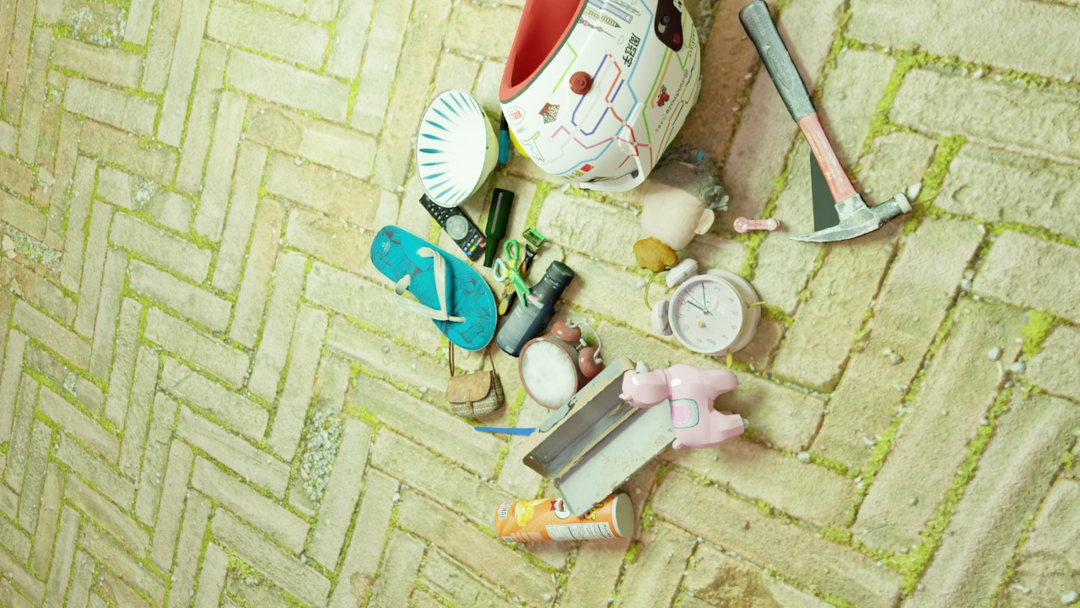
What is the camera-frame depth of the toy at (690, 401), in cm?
102.4
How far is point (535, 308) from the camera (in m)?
1.136
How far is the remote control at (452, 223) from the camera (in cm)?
124.8
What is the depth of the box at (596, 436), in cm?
109.0
